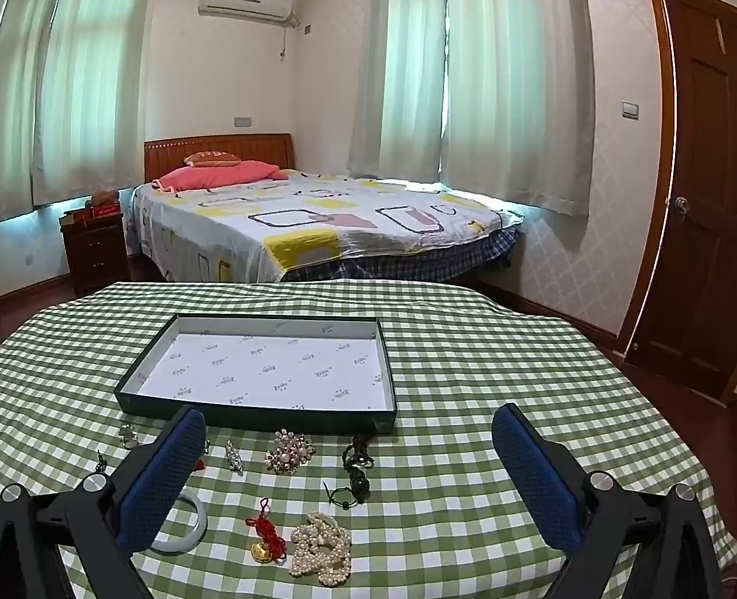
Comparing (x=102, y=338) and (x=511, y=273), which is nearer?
(x=102, y=338)

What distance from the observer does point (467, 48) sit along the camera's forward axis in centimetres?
156.6

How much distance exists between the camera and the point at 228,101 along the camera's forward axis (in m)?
2.467

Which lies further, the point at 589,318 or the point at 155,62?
the point at 155,62

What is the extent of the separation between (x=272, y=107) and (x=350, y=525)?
3303 millimetres

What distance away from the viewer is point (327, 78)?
8.111 feet

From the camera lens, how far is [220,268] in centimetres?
98.9

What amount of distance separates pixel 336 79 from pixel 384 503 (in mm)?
2922

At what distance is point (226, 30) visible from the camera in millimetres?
2144

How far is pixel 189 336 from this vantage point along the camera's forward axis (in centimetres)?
50.8

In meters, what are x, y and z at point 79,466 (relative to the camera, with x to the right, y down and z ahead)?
(-0.309, 0.178, 0.244)

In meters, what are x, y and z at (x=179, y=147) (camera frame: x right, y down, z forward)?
(-1.460, -1.212, 2.247)

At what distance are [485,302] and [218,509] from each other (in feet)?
2.199

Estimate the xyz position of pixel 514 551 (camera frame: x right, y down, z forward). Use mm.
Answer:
(130, 216, 223)

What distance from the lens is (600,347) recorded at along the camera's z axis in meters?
1.547

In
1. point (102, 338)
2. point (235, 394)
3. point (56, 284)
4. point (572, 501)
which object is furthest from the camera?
point (56, 284)

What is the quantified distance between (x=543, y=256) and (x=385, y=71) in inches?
59.78

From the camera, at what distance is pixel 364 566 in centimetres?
21.6

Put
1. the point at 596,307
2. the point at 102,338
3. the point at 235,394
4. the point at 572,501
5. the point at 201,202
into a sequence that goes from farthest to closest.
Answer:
the point at 596,307 → the point at 201,202 → the point at 102,338 → the point at 235,394 → the point at 572,501

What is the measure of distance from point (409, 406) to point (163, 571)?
0.325 meters

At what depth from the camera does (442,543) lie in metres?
0.237

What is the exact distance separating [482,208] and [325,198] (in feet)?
2.623

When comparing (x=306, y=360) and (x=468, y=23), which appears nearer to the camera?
(x=306, y=360)
